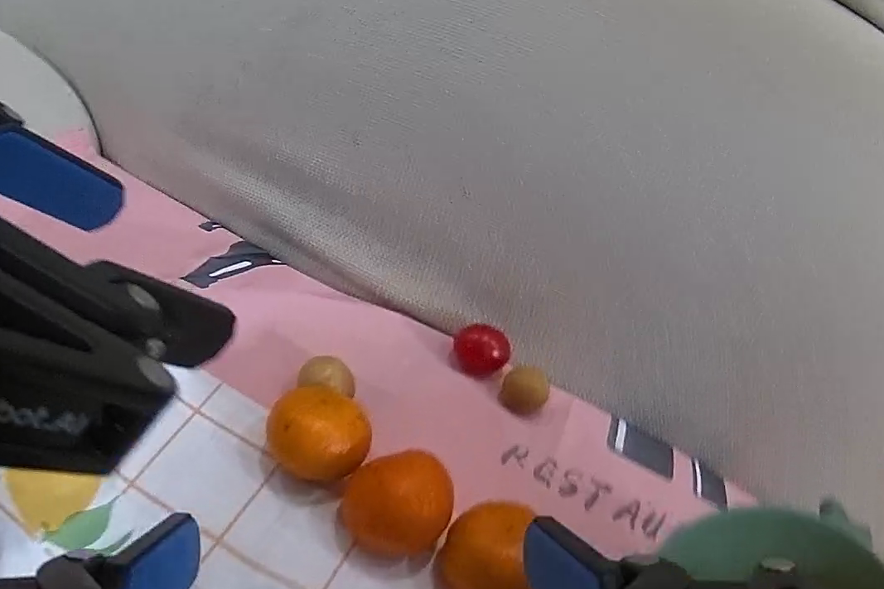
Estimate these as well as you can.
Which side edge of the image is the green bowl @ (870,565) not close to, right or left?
Left.

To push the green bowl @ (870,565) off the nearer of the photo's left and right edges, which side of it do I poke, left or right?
Left.

